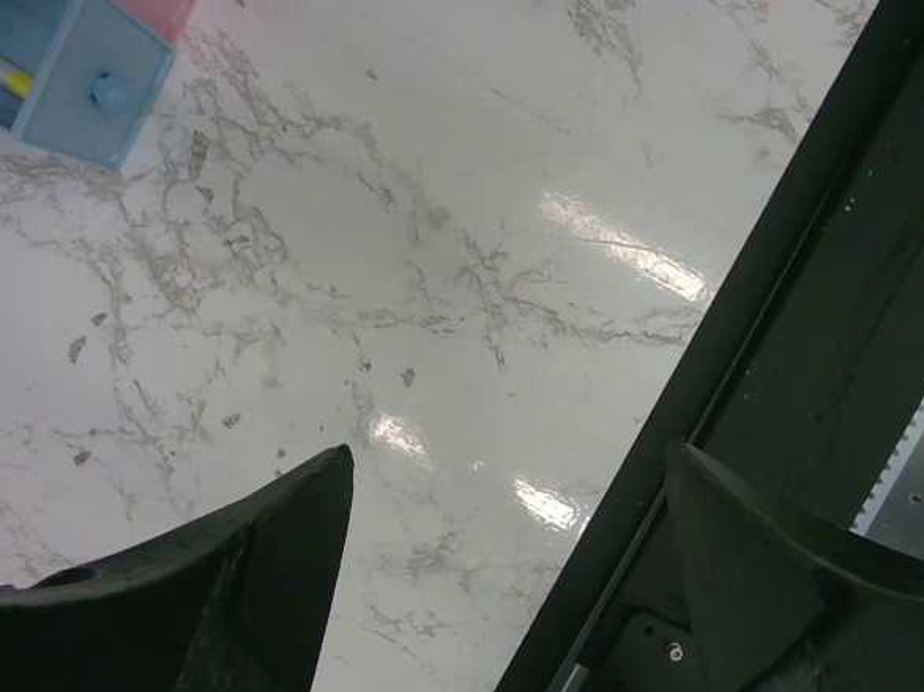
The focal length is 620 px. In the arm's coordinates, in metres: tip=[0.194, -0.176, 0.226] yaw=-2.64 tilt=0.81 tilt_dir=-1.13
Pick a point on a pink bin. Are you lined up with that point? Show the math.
Pink bin: pixel (166, 27)
Going straight down, the gripper lands at: (486, 385)
Gap right in the image ≈ -0.168 m
Gap up in the image ≈ 0.191 m
Image right, in the arm's axes = (cos(yaw), sin(yaw)) = (cos(-2.64), sin(-2.64)) = (-0.877, -0.481)
Image up, in the arm's axes = (-sin(yaw), cos(yaw)) = (0.481, -0.877)
Move = gap right * image right + gap up * image up = -0.168 * (-0.877, -0.481) + 0.191 * (0.481, -0.877) = (0.239, -0.087) m
Goal = tip + move = (0.194, -0.176) + (0.239, -0.087) = (0.433, -0.263) m
Length of the move = sqrt(0.239^2 + (-0.087)^2) = 0.254 m
Lined up (within 0.02 m)? 0.254 >= 0.02, so no
